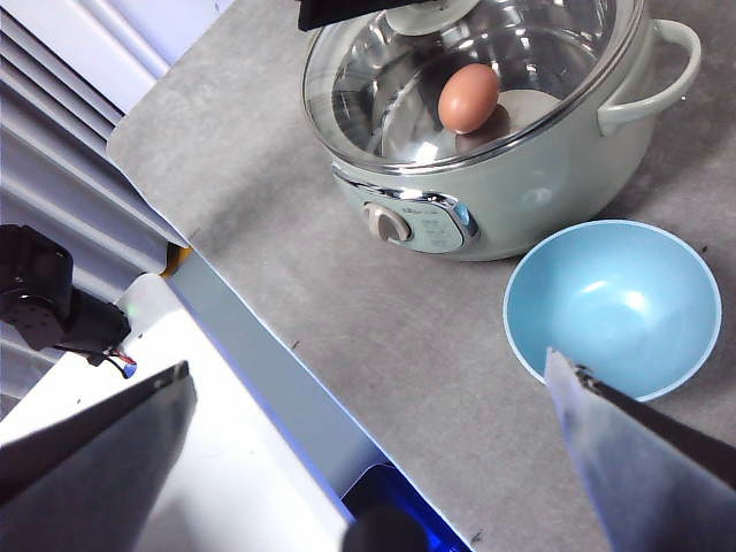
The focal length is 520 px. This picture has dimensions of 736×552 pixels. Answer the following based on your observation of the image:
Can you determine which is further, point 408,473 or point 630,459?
point 408,473

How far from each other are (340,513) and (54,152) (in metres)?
1.35

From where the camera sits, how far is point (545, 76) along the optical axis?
1.432 ft

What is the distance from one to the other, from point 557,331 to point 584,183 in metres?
0.10

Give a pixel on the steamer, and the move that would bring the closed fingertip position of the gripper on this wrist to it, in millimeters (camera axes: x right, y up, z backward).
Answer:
[516, 197], offset (89, 75, -194)

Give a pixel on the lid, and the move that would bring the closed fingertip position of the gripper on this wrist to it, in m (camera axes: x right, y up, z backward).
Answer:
[381, 79], offset (0.004, 0.195, -0.318)

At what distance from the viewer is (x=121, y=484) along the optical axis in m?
0.10

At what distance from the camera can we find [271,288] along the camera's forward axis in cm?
51.0

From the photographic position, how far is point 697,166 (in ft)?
1.26

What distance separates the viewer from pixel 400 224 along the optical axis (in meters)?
0.36

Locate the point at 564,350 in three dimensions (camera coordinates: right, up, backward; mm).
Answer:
(127, -52, -353)

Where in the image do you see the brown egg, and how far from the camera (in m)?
(469, 98), 0.396 m

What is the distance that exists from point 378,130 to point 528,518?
317 mm

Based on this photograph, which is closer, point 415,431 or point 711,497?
point 711,497

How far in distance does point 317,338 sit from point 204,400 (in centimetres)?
13.1

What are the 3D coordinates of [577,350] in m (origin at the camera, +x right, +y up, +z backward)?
(0.135, -0.051, -0.350)

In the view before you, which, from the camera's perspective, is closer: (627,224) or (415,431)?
(627,224)

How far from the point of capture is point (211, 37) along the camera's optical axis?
795mm

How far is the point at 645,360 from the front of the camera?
0.33 meters

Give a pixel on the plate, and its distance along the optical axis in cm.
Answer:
(615, 305), 35.2 cm

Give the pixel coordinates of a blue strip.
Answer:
(263, 390)

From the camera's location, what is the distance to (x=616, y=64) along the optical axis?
293 millimetres
